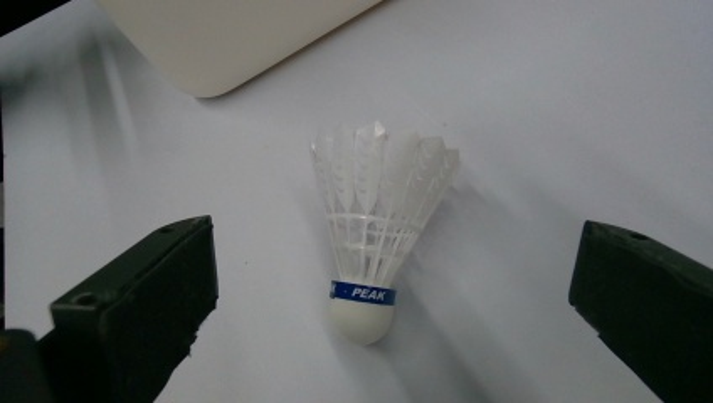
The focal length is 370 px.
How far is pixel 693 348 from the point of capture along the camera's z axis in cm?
6.3

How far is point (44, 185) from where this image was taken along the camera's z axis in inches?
10.05

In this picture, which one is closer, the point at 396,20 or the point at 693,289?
the point at 693,289

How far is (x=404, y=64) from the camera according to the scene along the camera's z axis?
224 millimetres

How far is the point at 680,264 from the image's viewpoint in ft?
0.216

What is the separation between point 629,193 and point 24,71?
48.8 cm

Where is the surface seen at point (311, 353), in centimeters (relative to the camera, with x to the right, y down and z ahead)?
(-1.8, 6.4, 15.3)

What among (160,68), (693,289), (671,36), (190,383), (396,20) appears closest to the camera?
(693,289)

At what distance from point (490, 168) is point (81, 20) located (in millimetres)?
429

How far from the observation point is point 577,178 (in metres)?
0.161

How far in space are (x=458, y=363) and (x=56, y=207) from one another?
0.265 m

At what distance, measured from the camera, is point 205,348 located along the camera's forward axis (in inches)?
6.50

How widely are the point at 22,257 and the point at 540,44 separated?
0.335 m

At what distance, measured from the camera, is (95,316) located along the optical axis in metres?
0.047

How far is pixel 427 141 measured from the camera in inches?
5.16

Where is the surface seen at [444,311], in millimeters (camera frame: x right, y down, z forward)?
(36, 45, 148)

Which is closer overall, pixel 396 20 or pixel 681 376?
pixel 681 376

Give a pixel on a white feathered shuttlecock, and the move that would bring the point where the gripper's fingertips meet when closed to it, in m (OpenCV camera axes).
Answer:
(375, 225), offset (-0.002, 0.002, 0.022)
